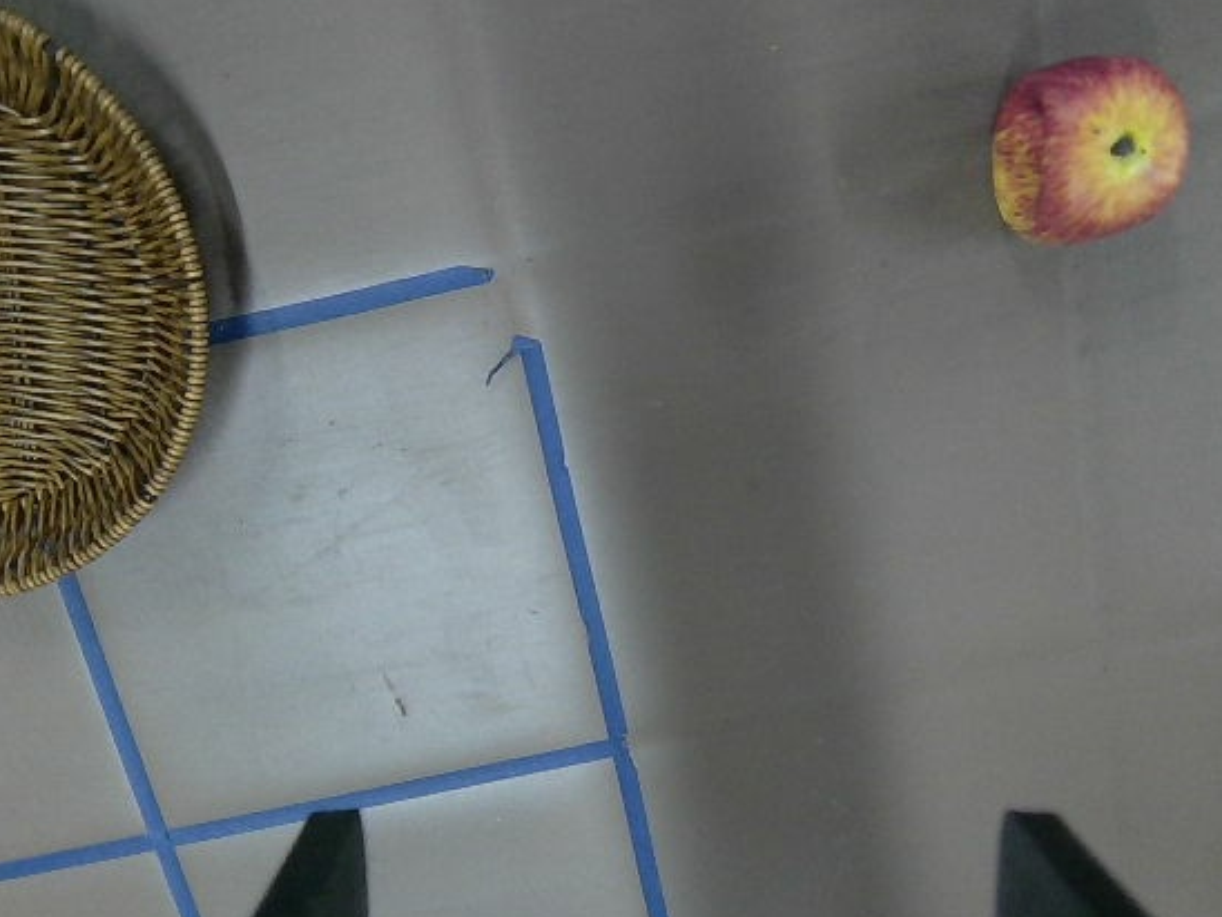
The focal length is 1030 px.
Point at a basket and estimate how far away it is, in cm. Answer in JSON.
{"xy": [59, 300], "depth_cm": 43.8}
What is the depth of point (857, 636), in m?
0.490
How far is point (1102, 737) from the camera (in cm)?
50.6
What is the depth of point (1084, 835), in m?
0.519
